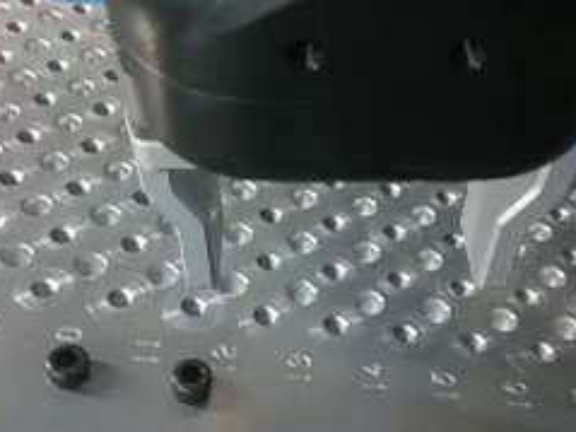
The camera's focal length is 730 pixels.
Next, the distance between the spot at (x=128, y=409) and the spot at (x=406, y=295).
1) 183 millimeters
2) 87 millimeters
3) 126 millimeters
2
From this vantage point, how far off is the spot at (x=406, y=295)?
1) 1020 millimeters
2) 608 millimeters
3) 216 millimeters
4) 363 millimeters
3
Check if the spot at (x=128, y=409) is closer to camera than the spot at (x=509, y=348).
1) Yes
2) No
1
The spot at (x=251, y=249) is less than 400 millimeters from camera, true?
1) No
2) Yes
2
